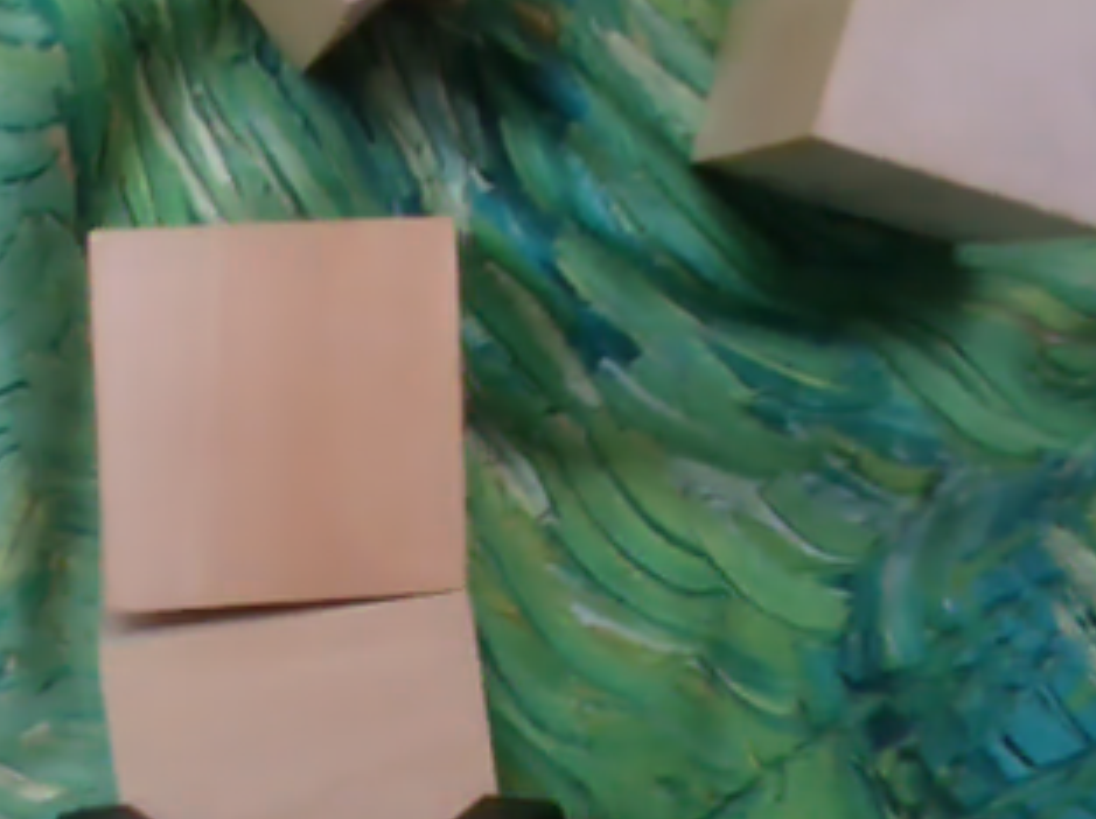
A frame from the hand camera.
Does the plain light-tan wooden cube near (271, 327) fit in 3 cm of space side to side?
no
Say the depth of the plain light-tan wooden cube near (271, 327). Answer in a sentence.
Measured from the camera, the plain light-tan wooden cube near (271, 327) is 9.6 in away.
